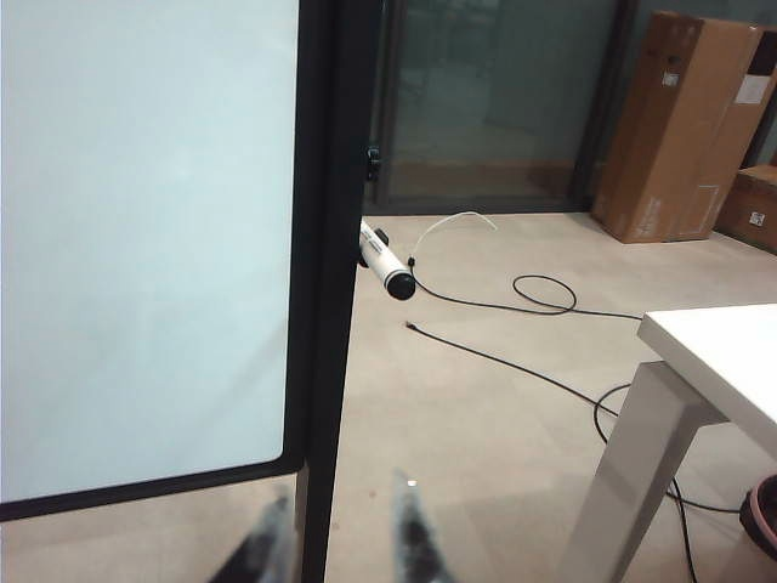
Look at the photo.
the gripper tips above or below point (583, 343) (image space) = below
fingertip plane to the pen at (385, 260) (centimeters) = 19.4
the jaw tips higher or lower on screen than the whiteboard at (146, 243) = lower
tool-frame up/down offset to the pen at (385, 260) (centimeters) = down 5.7
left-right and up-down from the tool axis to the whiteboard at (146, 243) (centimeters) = left 12.3 / down 4.6
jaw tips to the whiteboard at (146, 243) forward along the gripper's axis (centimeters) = 19.0
